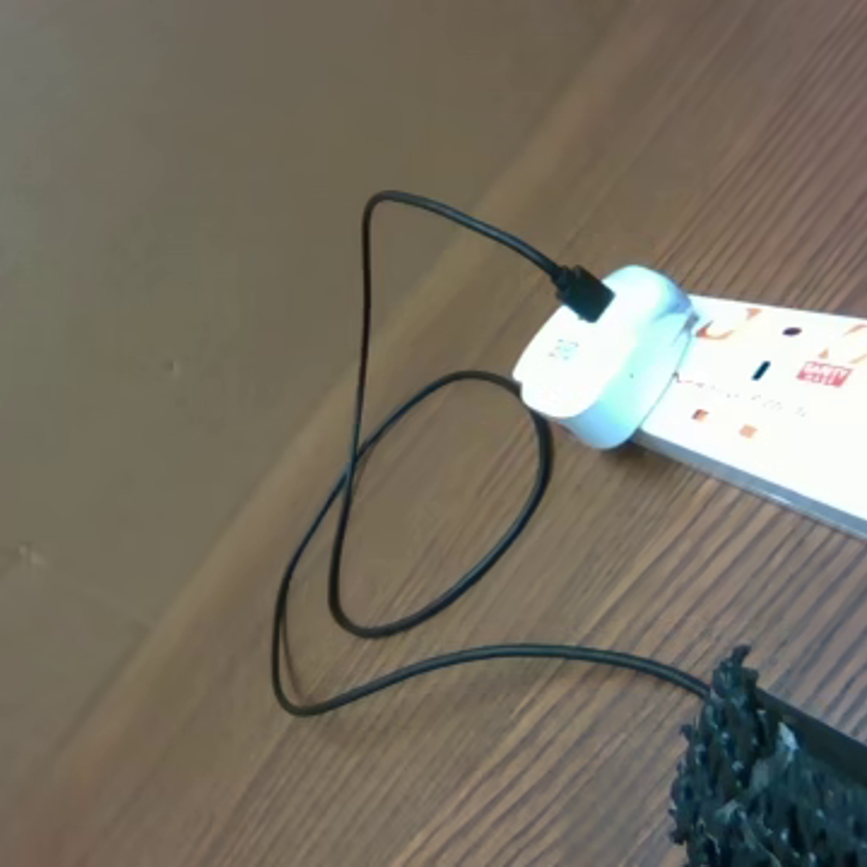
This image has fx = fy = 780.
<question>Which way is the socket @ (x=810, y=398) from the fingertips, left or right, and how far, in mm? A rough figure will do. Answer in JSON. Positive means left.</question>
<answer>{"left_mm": -155}</answer>
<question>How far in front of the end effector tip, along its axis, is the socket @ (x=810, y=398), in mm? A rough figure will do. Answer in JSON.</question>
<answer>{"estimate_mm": 158}</answer>
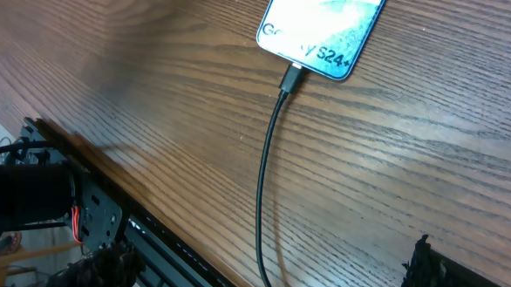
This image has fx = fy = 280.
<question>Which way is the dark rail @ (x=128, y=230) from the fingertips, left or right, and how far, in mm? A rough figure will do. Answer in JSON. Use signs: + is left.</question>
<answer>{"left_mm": 152}</answer>
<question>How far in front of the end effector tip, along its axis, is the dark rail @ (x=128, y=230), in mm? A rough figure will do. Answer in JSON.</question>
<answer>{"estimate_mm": 160}</answer>
